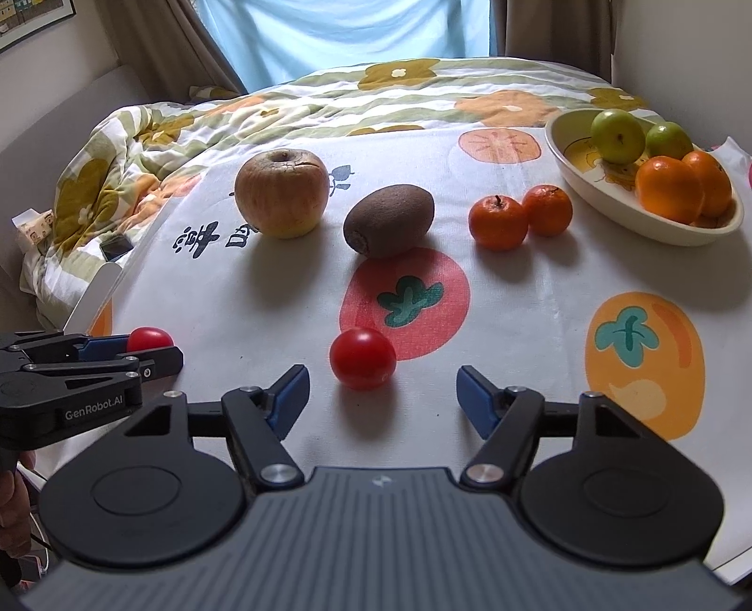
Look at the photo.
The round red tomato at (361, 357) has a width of 33 millimeters.
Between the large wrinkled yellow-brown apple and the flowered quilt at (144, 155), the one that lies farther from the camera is the flowered quilt.
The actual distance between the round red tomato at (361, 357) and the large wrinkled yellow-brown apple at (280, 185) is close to 133 millimeters.
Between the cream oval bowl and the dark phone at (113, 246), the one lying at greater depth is the dark phone.
